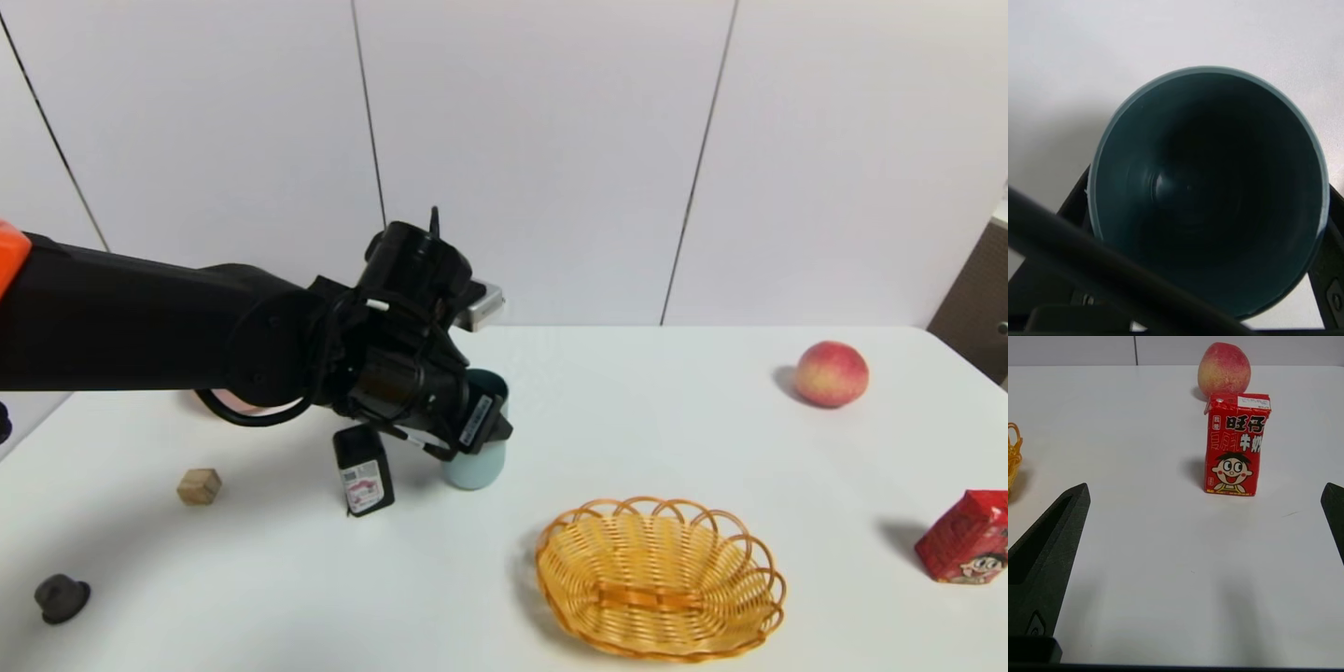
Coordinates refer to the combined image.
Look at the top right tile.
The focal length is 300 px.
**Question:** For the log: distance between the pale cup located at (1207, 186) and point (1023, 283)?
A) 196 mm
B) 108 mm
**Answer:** B

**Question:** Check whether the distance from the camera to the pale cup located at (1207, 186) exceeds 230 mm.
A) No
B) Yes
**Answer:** A

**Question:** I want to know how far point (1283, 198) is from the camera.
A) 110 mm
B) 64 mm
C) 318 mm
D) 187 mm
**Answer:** A

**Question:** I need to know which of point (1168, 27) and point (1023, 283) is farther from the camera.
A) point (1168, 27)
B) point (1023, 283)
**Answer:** A

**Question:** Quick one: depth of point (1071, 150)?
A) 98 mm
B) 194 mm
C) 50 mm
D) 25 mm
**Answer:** B

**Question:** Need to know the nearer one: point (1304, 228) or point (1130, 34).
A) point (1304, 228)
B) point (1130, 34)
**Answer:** A

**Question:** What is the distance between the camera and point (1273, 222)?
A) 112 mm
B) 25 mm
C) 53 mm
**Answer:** A

